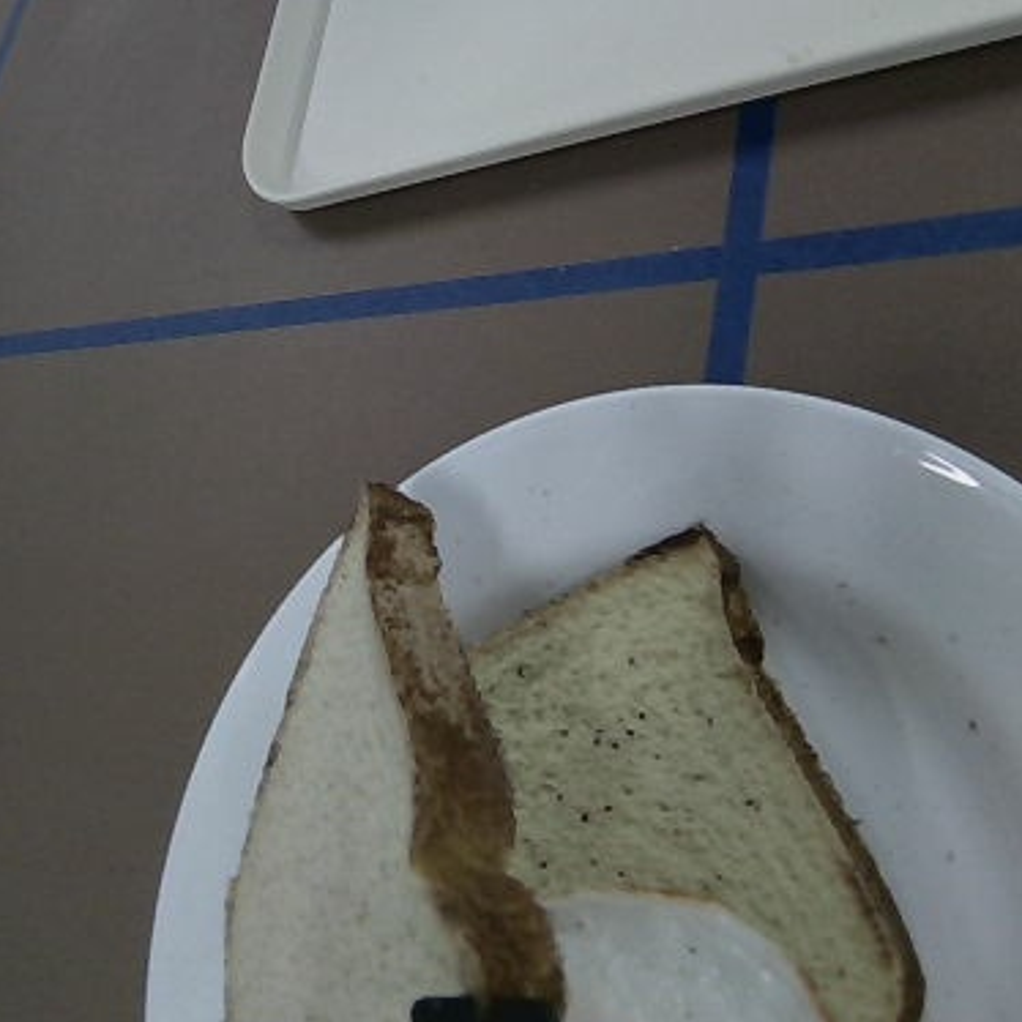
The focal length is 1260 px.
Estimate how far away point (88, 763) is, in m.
0.328
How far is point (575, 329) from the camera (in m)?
0.292
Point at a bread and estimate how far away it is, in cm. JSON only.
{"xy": [659, 761], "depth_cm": 21.9}
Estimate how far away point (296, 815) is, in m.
0.162
